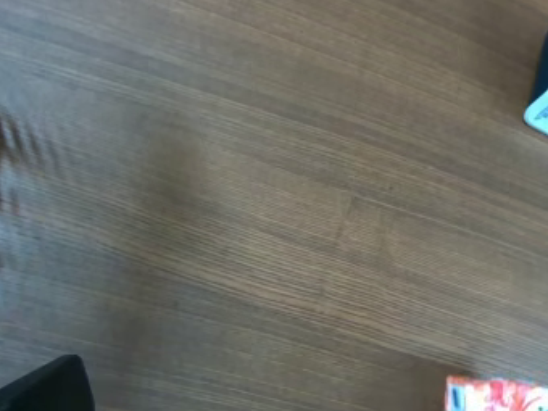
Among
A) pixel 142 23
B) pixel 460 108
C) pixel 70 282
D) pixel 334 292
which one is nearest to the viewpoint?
pixel 70 282

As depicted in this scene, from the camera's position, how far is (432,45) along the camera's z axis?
0.45 m

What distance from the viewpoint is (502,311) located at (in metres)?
0.40

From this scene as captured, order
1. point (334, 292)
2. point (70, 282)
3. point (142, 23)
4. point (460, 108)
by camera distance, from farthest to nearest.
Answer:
point (460, 108) → point (142, 23) → point (334, 292) → point (70, 282)

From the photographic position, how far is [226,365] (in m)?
0.36

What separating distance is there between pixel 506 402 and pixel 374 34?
0.31 meters

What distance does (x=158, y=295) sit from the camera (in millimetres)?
368

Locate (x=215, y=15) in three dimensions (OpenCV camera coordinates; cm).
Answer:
(-4.5, -15.2, 42.6)

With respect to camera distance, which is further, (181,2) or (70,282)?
(181,2)

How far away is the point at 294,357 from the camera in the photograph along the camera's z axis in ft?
1.22

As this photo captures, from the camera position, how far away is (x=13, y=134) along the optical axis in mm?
379

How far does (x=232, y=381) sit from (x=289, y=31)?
27.5cm

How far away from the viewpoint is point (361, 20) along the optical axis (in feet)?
1.47

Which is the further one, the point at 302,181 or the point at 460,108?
the point at 460,108

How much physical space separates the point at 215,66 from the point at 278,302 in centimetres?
18.6

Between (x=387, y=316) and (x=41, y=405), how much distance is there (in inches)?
12.93

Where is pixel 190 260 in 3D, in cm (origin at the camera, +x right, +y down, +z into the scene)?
(-5.6, 3.8, 37.6)

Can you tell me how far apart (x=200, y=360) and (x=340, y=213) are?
0.475ft

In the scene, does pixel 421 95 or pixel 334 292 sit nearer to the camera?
pixel 334 292

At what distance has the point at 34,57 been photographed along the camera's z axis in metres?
0.39

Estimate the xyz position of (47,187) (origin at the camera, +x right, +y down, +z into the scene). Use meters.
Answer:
(-0.148, -0.012, 0.374)

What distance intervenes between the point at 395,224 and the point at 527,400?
0.16 metres

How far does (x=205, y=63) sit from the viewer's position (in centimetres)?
41.4
